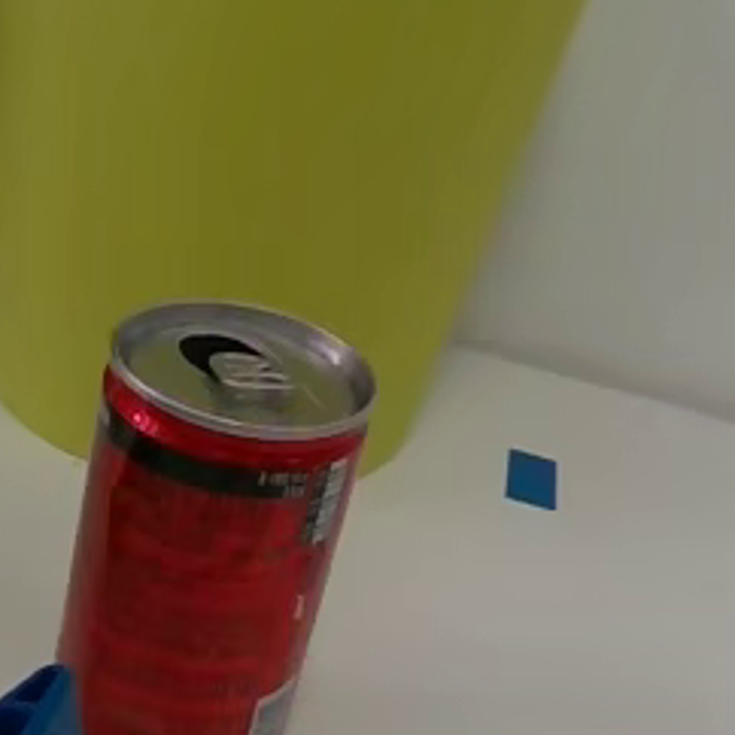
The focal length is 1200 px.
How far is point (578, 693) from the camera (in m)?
0.34
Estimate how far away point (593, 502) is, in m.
0.44
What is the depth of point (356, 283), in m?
0.36
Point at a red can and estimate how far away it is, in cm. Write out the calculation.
Position in the image: (205, 569)
Edges: (76, 545), (323, 594)
Size in the image = √((323 − 76)² + (594 − 545)²) = 252 px
Actual size ≈ 5.0 cm
Distance from the camera = focal length × actual size / size in the image = 1200 × 5.0 / 252 = 23.8 cm
